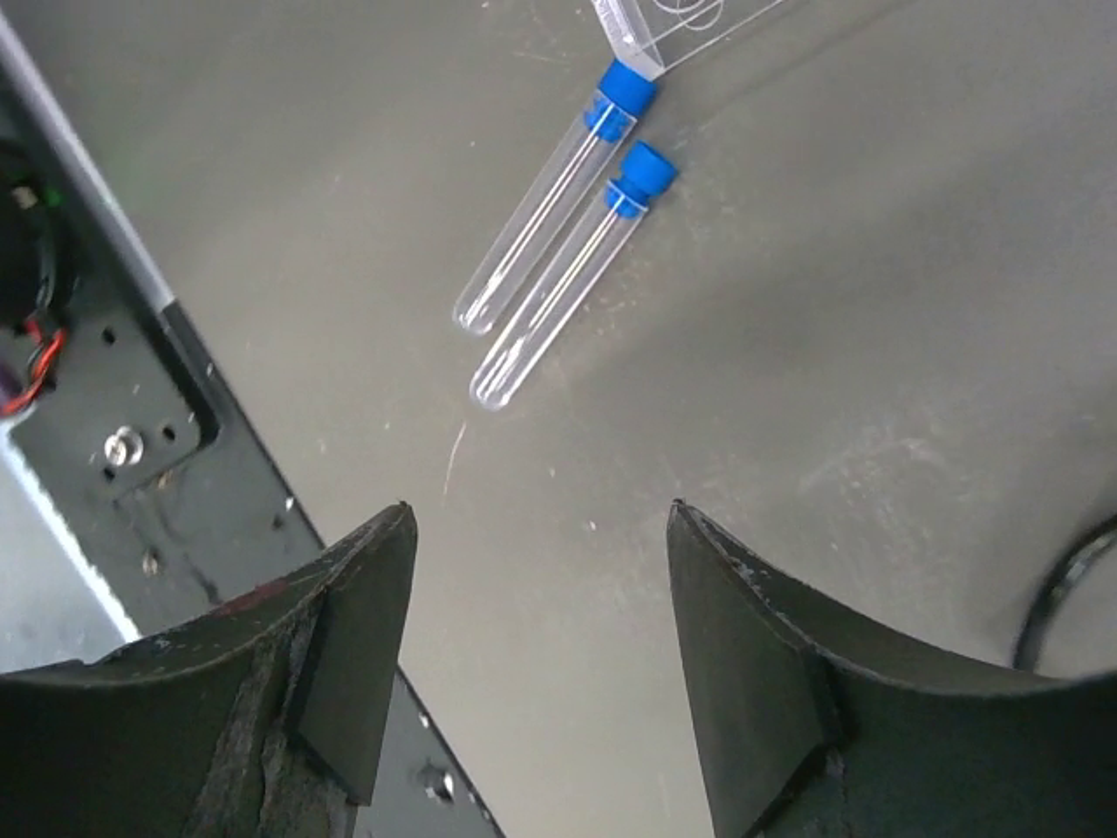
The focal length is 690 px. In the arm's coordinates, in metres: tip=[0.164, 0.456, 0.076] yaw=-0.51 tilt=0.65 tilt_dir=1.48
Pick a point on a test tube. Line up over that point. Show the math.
Test tube: pixel (611, 219)
Spot straight below the gripper: (605, 435)
Error right in the image ≈ 0.001 m
Error up in the image ≈ 0.062 m
Image right, in the arm's axes = (cos(yaw), sin(yaw)) = (cos(-0.51), sin(-0.51)) = (0.873, -0.488)
Image up, in the arm's axes = (-sin(yaw), cos(yaw)) = (0.488, 0.873)
Move = error right × image right + error up × image up = 0.001 × (0.873, -0.488) + 0.062 × (0.488, 0.873) = (0.031, 0.054) m
New position = tip + move = (0.164, 0.456) + (0.031, 0.054) = (0.195, 0.510) m
Distance to move = √(0.031² + 0.054²) = 0.062 m
Lined up before moving (within 0.02 m)? 0.062 ≥ 0.02, so no
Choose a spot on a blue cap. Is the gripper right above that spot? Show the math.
Blue cap: pixel (630, 91)
Spot straight below the gripper: (605, 435)
Error right in the image ≈ 0.006 m
Error up in the image ≈ 0.093 m
Image right, in the arm's axes = (cos(yaw), sin(yaw)) = (cos(-0.51), sin(-0.51)) = (0.873, -0.488)
Image up, in the arm's axes = (-sin(yaw), cos(yaw)) = (0.488, 0.873)
Move = error right × image right + error up × image up = 0.006 × (0.873, -0.488) + 0.093 × (0.488, 0.873) = (0.051, 0.078) m
New position = tip + move = (0.164, 0.456) + (0.051, 0.078) = (0.215, 0.534) m
Distance to move = √(0.051² + 0.078²) = 0.093 m
Lined up (within 0.02 m)? 0.093 ≥ 0.02, so no
